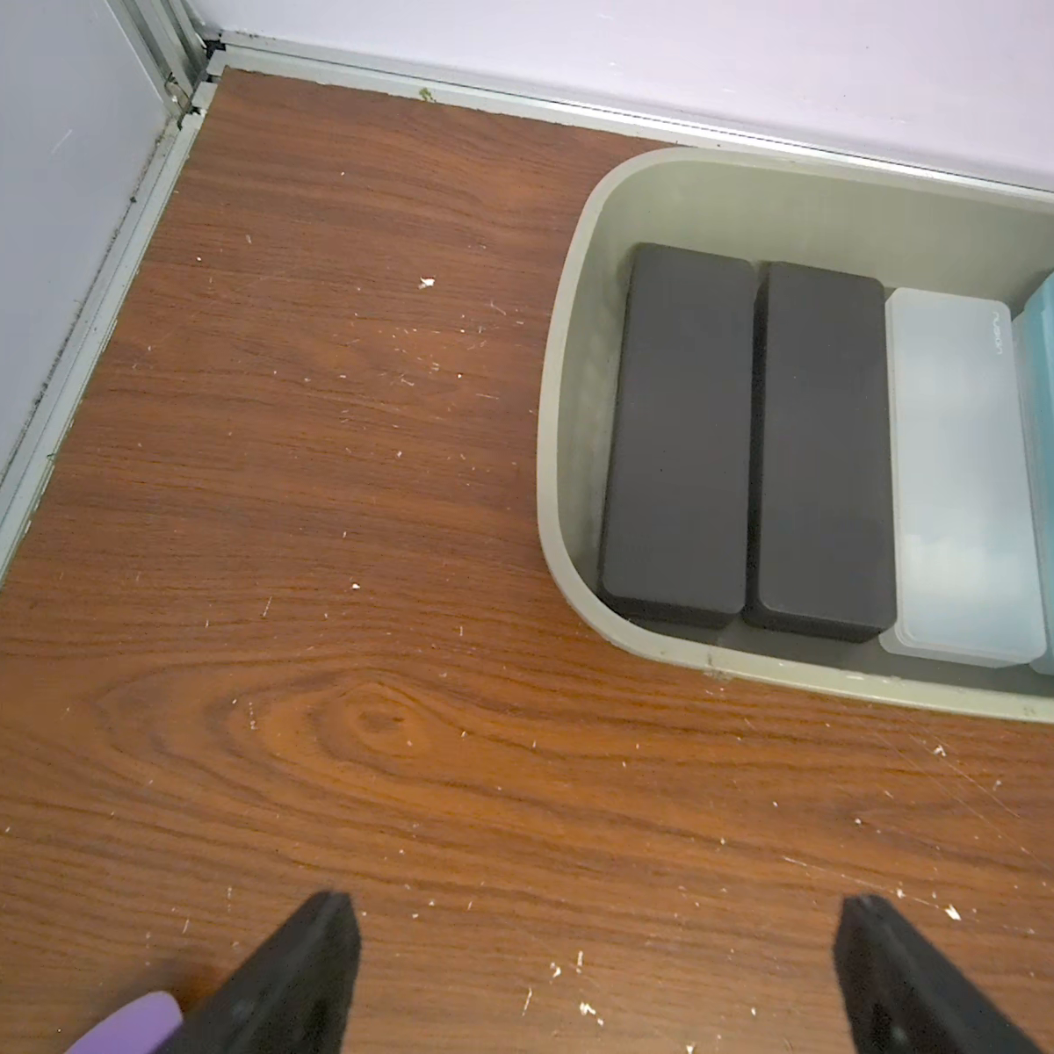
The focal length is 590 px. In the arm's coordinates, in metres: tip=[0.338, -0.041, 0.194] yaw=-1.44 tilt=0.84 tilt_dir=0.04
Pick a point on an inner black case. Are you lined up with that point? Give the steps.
Inner black case: at (819, 447)
Where the gripper would land if it went straight down: (555, 831)
Offset right in the image ≈ 0.129 m
Offset up in the image ≈ 0.168 m
Image right, in the arm's axes = (cos(yaw), sin(yaw)) = (cos(-1.44), sin(-1.44)) = (0.130, -0.991)
Image up, in the arm's axes = (-sin(yaw), cos(yaw)) = (0.991, 0.130)
Move = offset right · image right + offset up · image up = 0.129 · (0.130, -0.991) + 0.168 · (0.991, 0.130) = (0.183, -0.106) m
Target = tip + move = (0.338, -0.041) + (0.183, -0.106) = (0.521, -0.147) m
Distance to move = √(0.183² + (-0.106)²) = 0.211 m
Lined up (within 0.02 m)? 0.211 ≥ 0.02, so no
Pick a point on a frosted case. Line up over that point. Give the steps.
Frosted case: at (955, 475)
Where the gripper would land if it went straight down: (555, 831)
Offset right in the image ≈ 0.199 m
Offset up in the image ≈ 0.155 m
Image right, in the arm's axes = (cos(yaw), sin(yaw)) = (cos(-1.44), sin(-1.44)) = (0.130, -0.991)
Image up, in the arm's axes = (-sin(yaw), cos(yaw)) = (0.991, 0.130)
Move = offset right · image right + offset up · image up = 0.199 · (0.130, -0.991) + 0.155 · (0.991, 0.130) = (0.179, -0.177) m
Target = tip + move = (0.338, -0.041) + (0.179, -0.177) = (0.517, -0.218) m
Distance to move = √(0.179² + (-0.177)²) = 0.252 m
Already lined up (within 0.02 m)? 0.252 ≥ 0.02, so no
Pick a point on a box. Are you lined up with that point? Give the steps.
Box: at (848, 197)
Where the gripper would land if it went straight down: (555, 831)
Offset right in the image ≈ 0.150 m
Offset up in the image ≈ 0.297 m
Image right, in the arm's axes = (cos(yaw), sin(yaw)) = (cos(-1.44), sin(-1.44)) = (0.130, -0.991)
Image up, in the arm's axes = (-sin(yaw), cos(yaw)) = (0.991, 0.130)
Move = offset right · image right + offset up · image up = 0.150 · (0.130, -0.991) + 0.297 · (0.991, 0.130) = (0.314, -0.110) m
Target = tip + move = (0.338, -0.041) + (0.314, -0.110) = (0.652, -0.151) m
Distance to move = √(0.314² + (-0.110)²) = 0.333 m
Lined up (within 0.02 m)? 0.333 ≥ 0.02, so no
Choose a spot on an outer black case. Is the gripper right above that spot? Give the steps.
Outer black case: at (673, 427)
Where the gripper would land if it went straight down: (555, 831)
Offset right in the image ≈ 0.054 m
Offset up in the image ≈ 0.174 m
Image right, in the arm's axes = (cos(yaw), sin(yaw)) = (cos(-1.44), sin(-1.44)) = (0.130, -0.991)
Image up, in the arm's axes = (-sin(yaw), cos(yaw)) = (0.991, 0.130)
Move = offset right · image right + offset up · image up = 0.054 · (0.130, -0.991) + 0.174 · (0.991, 0.130) = (0.179, -0.031) m
Target = tip + move = (0.338, -0.041) + (0.179, -0.031) = (0.517, -0.072) m
Distance to move = √(0.179² + (-0.031)²) = 0.182 m
Lined up (within 0.02 m)? 0.182 ≥ 0.02, so no
